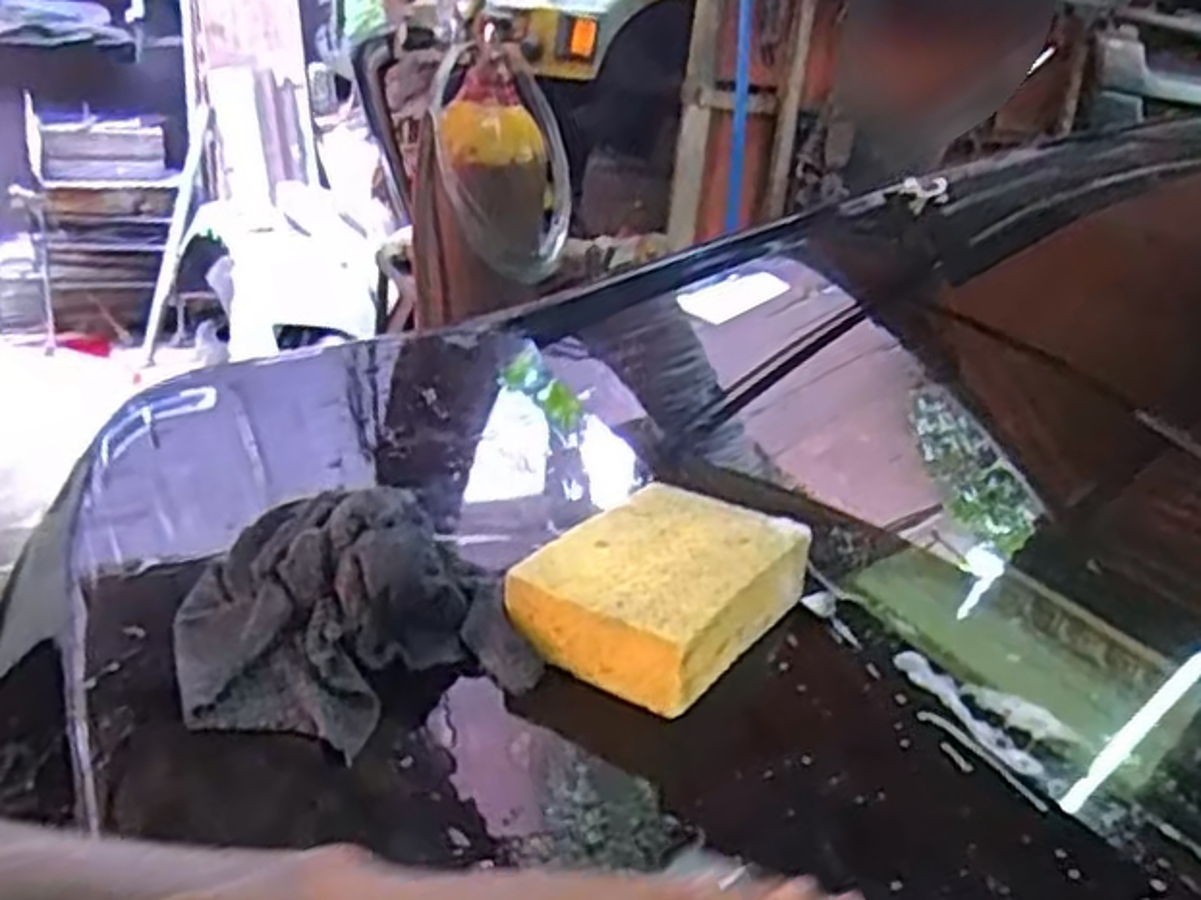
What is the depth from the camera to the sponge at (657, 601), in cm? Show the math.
Edge pixels: (577, 679), (752, 509)
Physical size across the view ~ 13.1 cm
Apparent size = sqrt((752 - 577)**2 + (679 - 509)**2) = 244 px
Focal length ~ 1130 px
Distance = focal length * physical size / apparent size = 1130 * 13.1 / 244 = 60.7 cm
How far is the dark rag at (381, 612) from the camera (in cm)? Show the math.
Edge pixels: (174, 665), (544, 665)
Physical size across the view ~ 18.5 cm
Apparent size = 544 - 174 = 370 px
Distance = focal length * physical size / apparent size = 1130 * 18.5 / 370 = 56.5 cm
